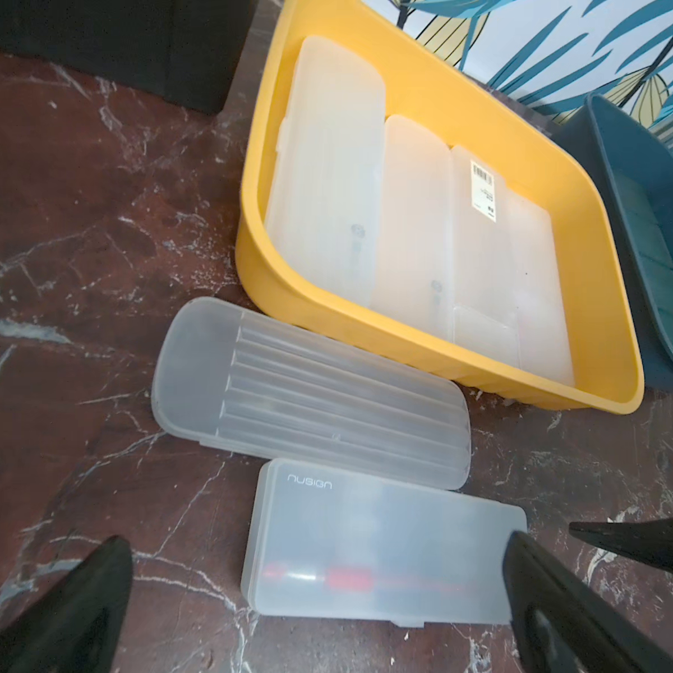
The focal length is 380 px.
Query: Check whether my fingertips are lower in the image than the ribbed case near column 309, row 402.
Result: yes
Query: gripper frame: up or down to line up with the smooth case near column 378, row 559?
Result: down
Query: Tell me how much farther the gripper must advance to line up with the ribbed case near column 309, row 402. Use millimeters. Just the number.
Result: 127
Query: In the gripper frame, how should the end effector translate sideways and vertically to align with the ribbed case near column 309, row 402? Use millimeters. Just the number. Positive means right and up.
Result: [-4, -52]
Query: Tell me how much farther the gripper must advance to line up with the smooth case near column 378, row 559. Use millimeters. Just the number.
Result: 77
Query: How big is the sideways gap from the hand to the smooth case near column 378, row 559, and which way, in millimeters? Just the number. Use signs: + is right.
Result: +36
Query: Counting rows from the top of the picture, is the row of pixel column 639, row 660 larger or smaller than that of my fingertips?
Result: larger
